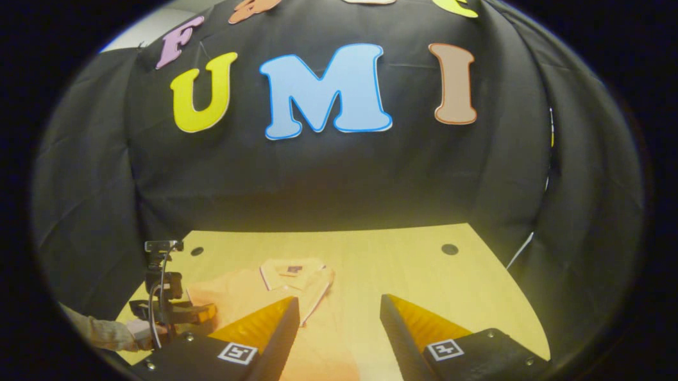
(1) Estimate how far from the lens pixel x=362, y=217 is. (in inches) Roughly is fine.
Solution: About 26 in.
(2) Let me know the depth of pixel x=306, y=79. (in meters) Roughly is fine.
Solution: About 0.51 m.
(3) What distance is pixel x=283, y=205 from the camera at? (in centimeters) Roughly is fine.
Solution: About 67 cm.
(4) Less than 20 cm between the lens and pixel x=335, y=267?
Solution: No.
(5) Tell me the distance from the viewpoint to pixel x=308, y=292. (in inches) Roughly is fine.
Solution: About 15 in.
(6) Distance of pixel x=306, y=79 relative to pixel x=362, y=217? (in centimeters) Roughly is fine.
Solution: About 52 cm.
